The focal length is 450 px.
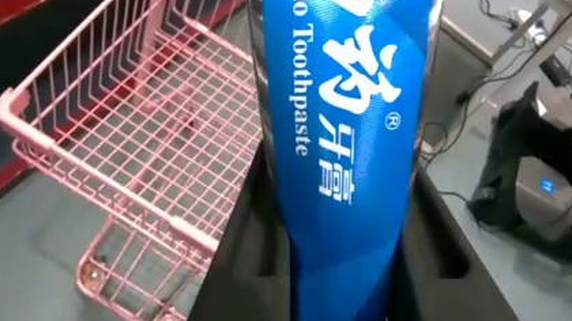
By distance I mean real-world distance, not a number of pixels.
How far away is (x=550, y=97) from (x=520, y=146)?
201 millimetres

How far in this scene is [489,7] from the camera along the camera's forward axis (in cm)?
212.9

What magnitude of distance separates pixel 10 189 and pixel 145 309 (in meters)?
0.454

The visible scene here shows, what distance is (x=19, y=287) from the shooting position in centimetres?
105.8

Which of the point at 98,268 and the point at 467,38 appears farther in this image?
the point at 467,38

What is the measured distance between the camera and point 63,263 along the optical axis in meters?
1.107

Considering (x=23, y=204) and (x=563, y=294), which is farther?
(x=563, y=294)

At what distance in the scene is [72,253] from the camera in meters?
1.122

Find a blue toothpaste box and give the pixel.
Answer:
(335,105)

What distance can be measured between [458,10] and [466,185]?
920mm

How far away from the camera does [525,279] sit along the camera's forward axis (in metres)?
1.472

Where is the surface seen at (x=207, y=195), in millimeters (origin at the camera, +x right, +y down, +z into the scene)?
(-226, 101, 1288)

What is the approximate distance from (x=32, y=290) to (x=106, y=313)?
0.587ft

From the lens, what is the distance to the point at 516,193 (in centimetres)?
135.2

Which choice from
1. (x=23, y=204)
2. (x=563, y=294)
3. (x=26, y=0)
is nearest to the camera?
(x=26, y=0)

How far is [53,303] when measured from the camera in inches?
41.95

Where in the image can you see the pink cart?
(154, 147)

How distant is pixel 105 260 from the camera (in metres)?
1.099

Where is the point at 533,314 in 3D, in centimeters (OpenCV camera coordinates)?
(78.8, 49.6, 142.6)
